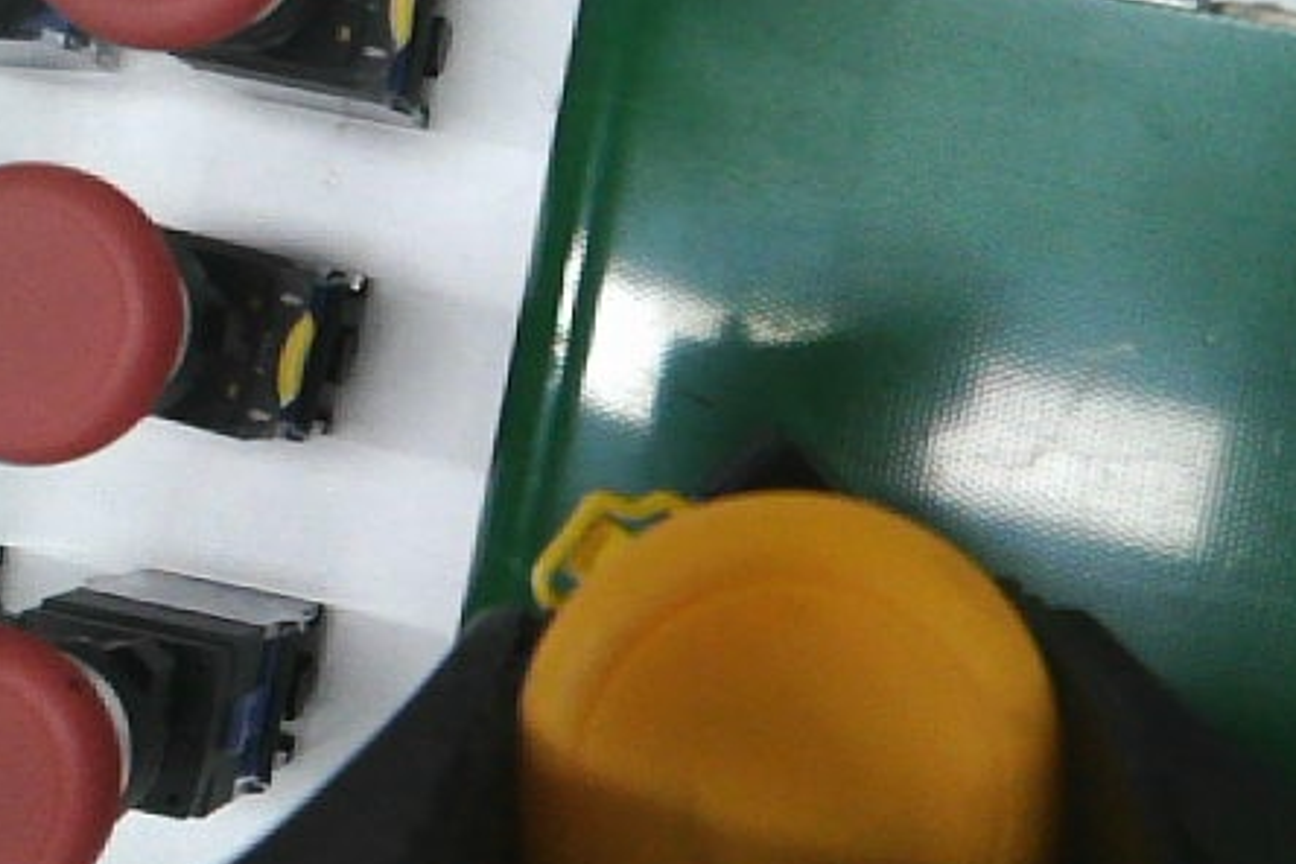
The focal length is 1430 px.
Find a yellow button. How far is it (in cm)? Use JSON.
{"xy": [792, 754], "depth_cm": 10.0}
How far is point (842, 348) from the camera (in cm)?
18.0
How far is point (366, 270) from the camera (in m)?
0.253
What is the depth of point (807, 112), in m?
0.180
